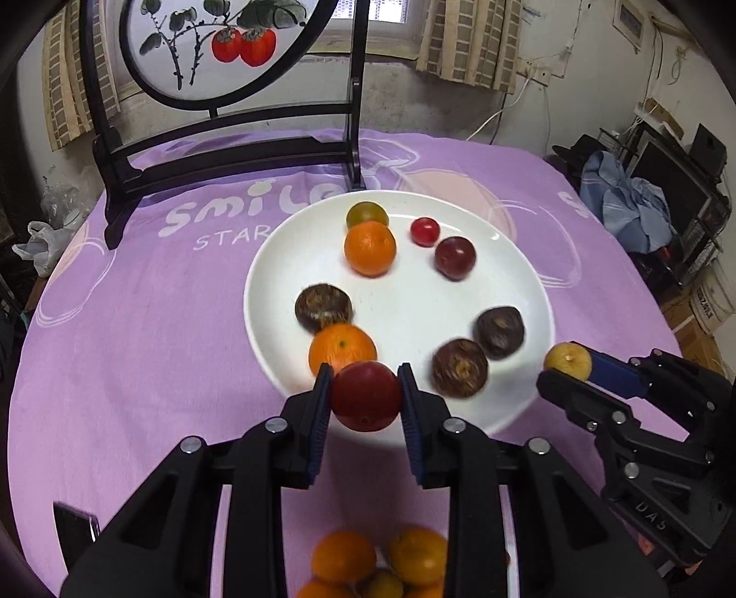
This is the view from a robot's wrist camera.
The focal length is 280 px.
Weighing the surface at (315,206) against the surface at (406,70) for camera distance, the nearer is the surface at (315,206).
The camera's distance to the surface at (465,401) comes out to 18.3 cm.
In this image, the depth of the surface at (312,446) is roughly 7.3 cm.
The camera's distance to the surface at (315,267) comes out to 24.9 cm.
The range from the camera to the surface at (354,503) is 14.6 cm.
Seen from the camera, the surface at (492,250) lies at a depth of 26.6 cm.
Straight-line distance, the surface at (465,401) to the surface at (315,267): 16.7 cm.
